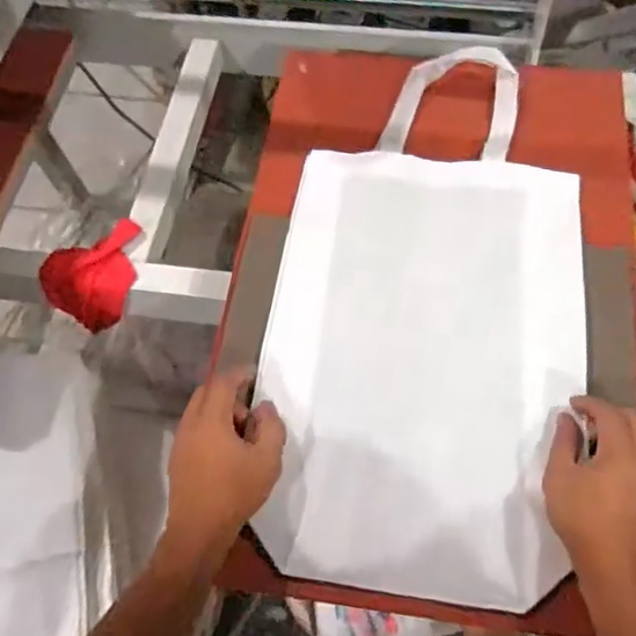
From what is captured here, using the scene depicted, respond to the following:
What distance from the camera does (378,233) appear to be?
26.78 inches

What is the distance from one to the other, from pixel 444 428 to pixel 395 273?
164 millimetres

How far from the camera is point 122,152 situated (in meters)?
1.785

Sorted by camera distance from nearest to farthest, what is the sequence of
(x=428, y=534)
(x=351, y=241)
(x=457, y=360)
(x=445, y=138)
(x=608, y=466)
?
(x=608, y=466) → (x=428, y=534) → (x=457, y=360) → (x=351, y=241) → (x=445, y=138)

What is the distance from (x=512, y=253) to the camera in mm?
652

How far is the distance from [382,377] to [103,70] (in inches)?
58.97

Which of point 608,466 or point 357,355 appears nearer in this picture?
point 608,466

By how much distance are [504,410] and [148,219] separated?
0.487 m

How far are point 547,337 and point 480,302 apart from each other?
0.231 ft

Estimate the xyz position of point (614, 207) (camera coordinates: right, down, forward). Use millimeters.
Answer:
(301, -111, 653)

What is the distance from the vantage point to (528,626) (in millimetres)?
526

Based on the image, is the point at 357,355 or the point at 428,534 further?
the point at 357,355

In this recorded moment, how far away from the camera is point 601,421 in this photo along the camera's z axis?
1.740 feet

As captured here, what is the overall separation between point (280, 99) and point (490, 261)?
32.9 centimetres

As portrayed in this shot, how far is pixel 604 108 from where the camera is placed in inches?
28.59

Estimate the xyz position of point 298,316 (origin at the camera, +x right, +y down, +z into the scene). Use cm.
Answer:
(-1.9, -0.2, 65.1)

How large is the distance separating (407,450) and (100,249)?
45.2 cm

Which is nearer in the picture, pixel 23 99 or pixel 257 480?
pixel 257 480

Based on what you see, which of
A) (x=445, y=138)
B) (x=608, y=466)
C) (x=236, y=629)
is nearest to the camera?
(x=608, y=466)

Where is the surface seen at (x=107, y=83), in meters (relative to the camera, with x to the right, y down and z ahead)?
(-0.562, -0.626, 1.764)

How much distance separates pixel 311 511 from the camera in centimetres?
57.1

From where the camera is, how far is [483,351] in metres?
0.614

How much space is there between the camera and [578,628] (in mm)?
507
